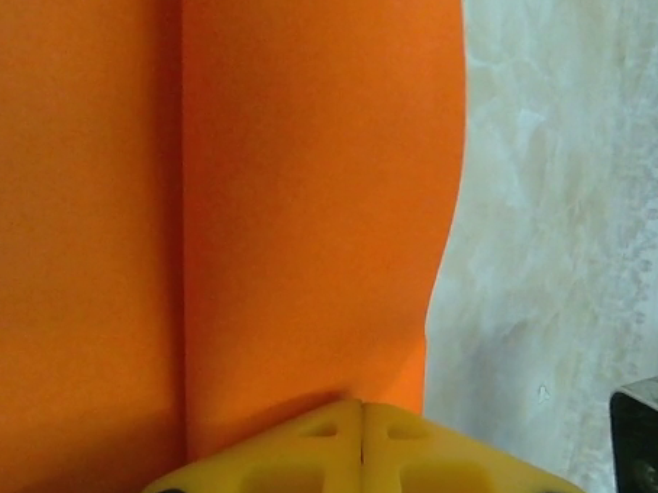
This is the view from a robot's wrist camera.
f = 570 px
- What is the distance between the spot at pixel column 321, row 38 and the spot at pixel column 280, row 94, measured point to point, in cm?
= 0.9
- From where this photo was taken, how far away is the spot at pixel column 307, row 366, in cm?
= 8.6
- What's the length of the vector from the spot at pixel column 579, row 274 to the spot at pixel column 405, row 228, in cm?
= 16.6
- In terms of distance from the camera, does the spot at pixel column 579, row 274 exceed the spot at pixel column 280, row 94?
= yes
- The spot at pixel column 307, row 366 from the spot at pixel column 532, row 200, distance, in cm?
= 11.4
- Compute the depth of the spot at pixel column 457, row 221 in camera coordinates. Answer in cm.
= 13.3
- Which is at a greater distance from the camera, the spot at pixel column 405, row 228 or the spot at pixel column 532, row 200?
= spot at pixel column 532, row 200
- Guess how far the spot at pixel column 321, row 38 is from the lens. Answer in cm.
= 7.4
